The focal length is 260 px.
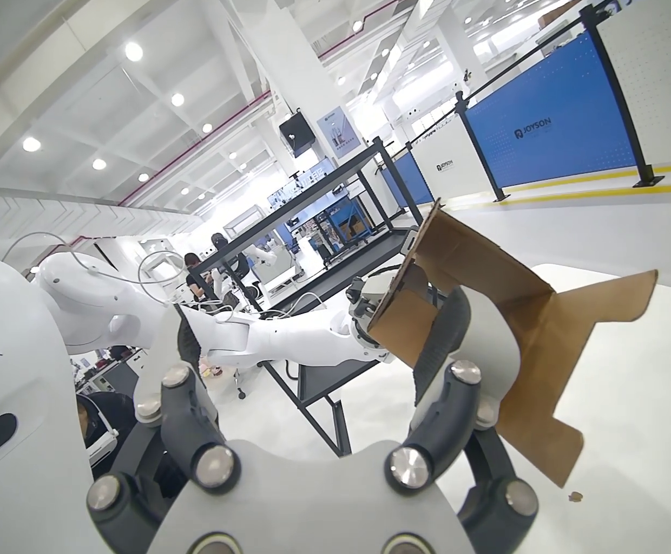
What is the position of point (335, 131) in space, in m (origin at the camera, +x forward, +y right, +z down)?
(3.379, -0.013, -1.910)

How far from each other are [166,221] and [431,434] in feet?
22.572

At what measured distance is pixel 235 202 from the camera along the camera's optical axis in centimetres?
570.5

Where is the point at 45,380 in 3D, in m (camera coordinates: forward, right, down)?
(0.200, -0.250, 0.091)

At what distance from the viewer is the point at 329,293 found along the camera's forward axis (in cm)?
94.9

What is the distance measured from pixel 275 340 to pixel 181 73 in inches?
214.17

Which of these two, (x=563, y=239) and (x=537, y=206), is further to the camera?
(x=537, y=206)

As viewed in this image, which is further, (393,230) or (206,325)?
(393,230)

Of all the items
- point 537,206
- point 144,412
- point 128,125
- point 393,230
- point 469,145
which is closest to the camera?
point 144,412

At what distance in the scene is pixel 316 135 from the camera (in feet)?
11.327

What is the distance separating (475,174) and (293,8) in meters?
3.852

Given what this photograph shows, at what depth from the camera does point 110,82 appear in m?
3.442

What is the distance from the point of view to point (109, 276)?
0.360 m

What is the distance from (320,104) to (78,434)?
3.900m

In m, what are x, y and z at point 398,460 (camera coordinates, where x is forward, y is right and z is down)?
(0.056, 0.013, 0.039)

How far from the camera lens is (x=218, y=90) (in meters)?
4.532

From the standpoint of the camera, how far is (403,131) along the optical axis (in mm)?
4975

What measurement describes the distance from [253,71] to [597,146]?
5.181 m

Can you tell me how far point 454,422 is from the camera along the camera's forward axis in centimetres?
6.7

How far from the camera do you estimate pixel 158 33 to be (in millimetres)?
3289

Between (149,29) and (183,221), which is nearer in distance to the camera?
(149,29)

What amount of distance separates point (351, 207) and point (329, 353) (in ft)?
10.423

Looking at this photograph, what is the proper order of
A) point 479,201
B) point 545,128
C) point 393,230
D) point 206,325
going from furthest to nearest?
point 479,201 → point 545,128 → point 393,230 → point 206,325
